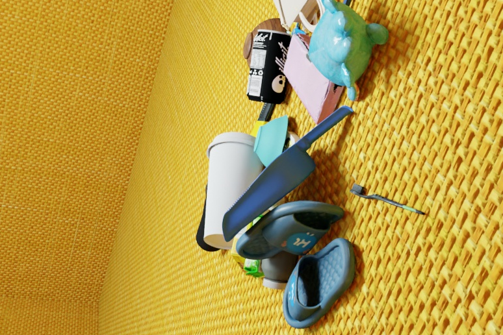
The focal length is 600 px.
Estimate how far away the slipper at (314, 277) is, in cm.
92.1
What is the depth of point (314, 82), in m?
1.076
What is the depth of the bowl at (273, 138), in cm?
119.3
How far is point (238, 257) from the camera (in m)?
1.127
